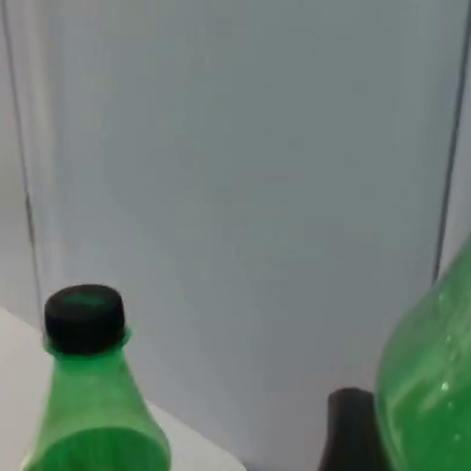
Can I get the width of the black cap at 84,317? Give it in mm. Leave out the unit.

29

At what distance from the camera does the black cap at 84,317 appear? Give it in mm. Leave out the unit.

268

